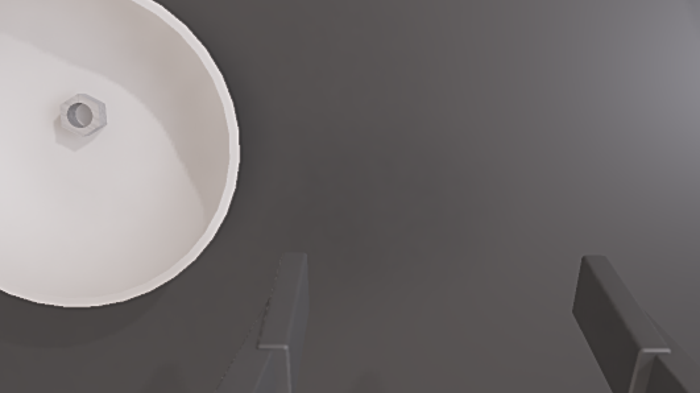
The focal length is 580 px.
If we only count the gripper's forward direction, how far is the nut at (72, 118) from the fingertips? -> Depth-wise, along the approach, the nut at (72, 118) lies in front of the fingers by 6.1 centimeters.
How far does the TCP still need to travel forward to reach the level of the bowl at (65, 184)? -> The remaining forward travel before the fingers are even with the bowl at (65, 184) is 5.8 centimeters.
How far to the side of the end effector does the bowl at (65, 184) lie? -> The side-to-side move that centers the gripper on the bowl at (65, 184) is 12.9 centimeters left.
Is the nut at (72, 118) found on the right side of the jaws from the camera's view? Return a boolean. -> False
